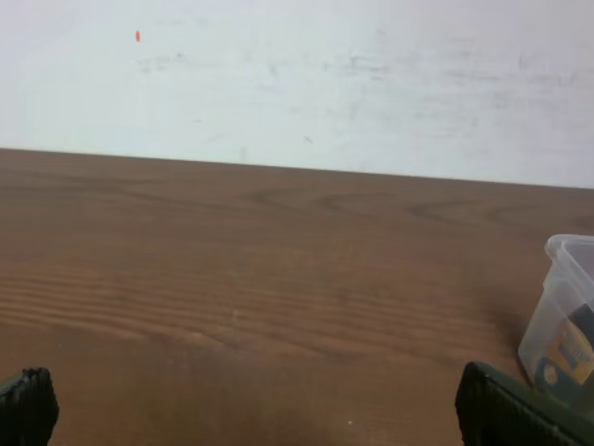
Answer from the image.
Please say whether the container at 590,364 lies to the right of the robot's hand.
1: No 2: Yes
2
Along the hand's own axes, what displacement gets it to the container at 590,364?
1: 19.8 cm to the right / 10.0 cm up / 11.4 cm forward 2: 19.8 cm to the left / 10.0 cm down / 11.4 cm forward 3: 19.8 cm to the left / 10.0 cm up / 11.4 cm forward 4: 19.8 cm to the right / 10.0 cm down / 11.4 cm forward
4
